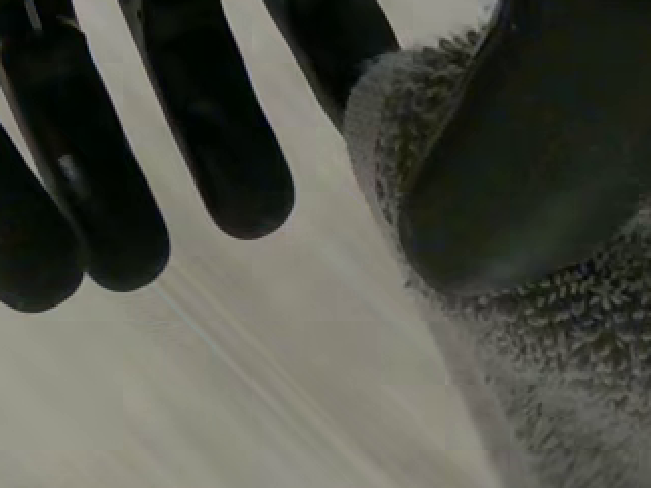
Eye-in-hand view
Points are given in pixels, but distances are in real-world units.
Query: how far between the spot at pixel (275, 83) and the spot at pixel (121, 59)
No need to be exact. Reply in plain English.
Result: Roughly 13 cm.
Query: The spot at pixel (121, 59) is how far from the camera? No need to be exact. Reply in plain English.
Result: Its depth is about 63 cm.
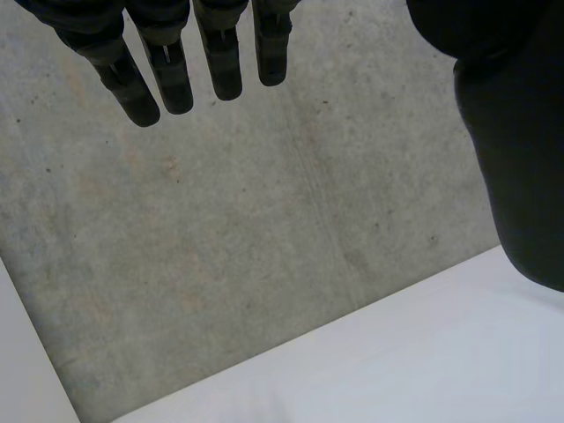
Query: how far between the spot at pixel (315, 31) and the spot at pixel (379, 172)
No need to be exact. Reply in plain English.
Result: Roughly 31 cm.
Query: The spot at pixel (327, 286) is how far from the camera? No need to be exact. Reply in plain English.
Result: Its depth is about 71 cm.
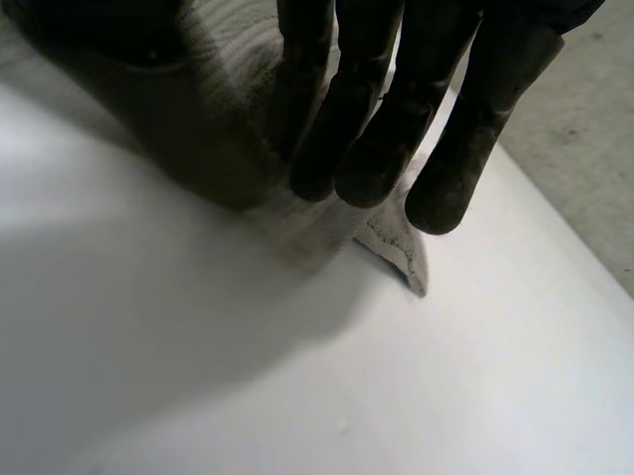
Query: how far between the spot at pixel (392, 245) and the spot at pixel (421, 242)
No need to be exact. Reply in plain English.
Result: Roughly 3 cm.
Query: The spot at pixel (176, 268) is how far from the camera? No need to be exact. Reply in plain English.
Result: Its depth is about 11 cm.
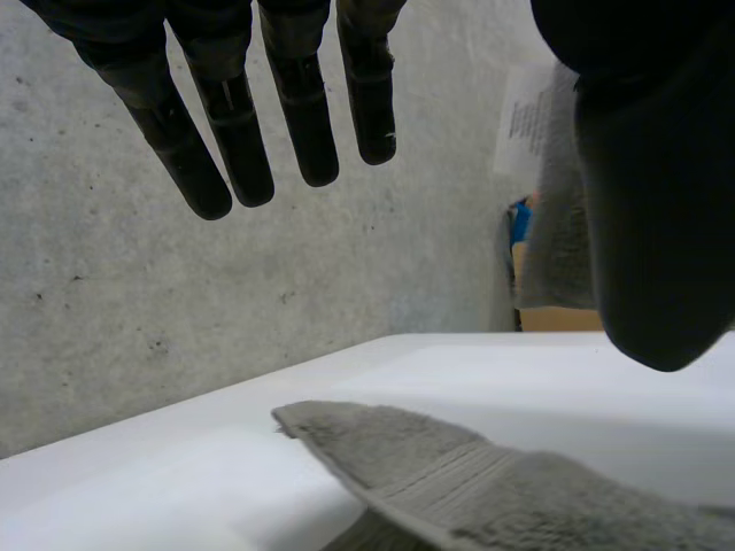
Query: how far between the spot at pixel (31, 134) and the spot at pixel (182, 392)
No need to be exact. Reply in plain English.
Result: Roughly 33 cm.
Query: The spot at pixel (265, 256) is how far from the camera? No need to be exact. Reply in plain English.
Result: Its depth is about 68 cm.
